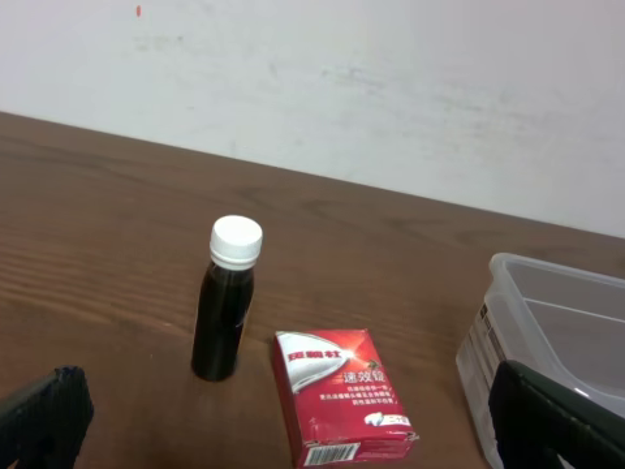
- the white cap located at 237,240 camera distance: 23 centimetres
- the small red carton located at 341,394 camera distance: 26 centimetres
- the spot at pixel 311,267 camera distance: 43 centimetres
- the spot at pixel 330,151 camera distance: 58 centimetres
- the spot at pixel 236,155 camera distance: 58 centimetres
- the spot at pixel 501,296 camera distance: 30 centimetres
